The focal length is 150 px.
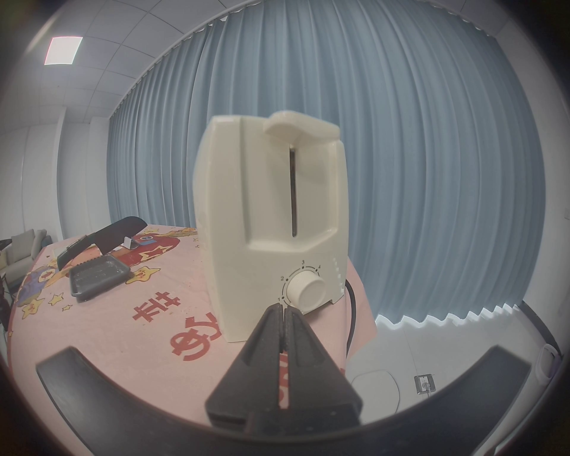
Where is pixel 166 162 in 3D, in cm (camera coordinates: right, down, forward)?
(-110.9, -61.0, 115.5)

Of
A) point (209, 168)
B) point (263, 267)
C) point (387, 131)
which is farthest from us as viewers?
point (387, 131)

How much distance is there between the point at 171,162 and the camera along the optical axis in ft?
3.684

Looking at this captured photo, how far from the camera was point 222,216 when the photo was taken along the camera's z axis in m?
0.087

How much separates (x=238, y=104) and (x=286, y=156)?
1.128 metres

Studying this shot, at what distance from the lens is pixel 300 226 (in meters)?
0.114

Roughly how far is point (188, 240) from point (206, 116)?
3.705ft

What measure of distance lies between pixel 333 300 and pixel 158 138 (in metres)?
1.942

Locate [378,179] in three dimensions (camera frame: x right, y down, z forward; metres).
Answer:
(0.491, -0.255, 0.720)

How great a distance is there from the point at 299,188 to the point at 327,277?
0.260 feet

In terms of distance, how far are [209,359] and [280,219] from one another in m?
0.116

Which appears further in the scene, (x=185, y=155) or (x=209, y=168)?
(x=185, y=155)

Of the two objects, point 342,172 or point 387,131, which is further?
point 387,131

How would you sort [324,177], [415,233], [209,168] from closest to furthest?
1. [209,168]
2. [324,177]
3. [415,233]

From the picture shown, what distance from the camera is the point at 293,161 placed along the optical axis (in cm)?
10.5

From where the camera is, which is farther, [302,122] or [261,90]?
[261,90]

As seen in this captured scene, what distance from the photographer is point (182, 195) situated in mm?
1140

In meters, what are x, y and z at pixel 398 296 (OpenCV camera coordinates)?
(0.751, 0.458, 0.829)

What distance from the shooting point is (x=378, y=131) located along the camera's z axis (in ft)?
2.140

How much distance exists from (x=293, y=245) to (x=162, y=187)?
172.0 cm

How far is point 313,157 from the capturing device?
0.111 metres

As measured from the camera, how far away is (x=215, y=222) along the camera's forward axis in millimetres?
86

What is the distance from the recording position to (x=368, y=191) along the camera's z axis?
2.466 feet
